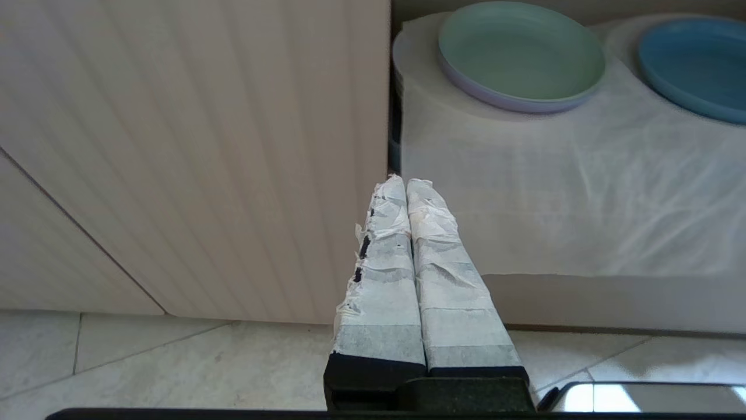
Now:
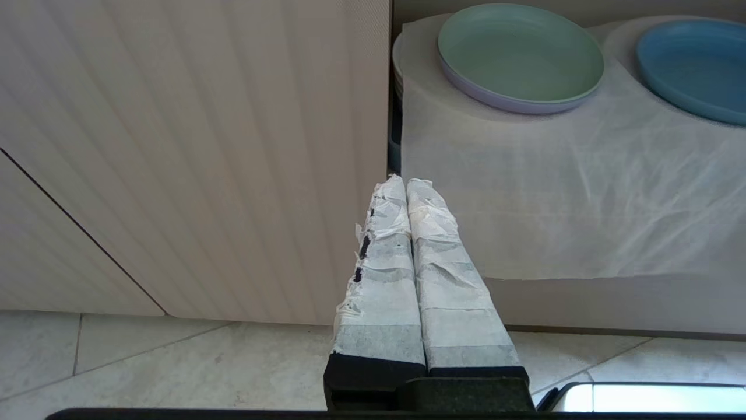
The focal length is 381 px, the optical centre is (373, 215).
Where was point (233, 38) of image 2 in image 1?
[233, 36]
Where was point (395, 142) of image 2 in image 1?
[395, 141]
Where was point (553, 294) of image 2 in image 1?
[554, 293]
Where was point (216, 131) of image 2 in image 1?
[215, 130]
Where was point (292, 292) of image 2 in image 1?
[292, 291]
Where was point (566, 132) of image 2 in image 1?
[567, 131]
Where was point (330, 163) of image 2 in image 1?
[330, 162]
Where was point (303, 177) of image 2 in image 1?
[303, 176]
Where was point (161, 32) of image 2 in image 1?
[159, 30]
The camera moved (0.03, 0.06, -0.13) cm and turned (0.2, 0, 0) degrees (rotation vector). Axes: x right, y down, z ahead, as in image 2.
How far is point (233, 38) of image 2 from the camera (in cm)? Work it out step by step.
Same point in image 1: (233, 36)
Lens distortion: small
With the camera's turn undone = (233, 36) rotated by (-0.2, 0, 0) degrees = (233, 38)
Shift in x = 233 − 233 = 0 px, too small to triangulate
Depth by eye ≈ 27.8 cm
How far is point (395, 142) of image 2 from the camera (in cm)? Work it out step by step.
Same point in image 1: (395, 141)
Lens distortion: small
With the camera's turn undone = (395, 141) rotated by (-0.2, 0, 0) degrees = (395, 142)
Shift in x = 395 − 395 = 0 px, too small to triangulate
Depth by eye ≈ 40.8 cm
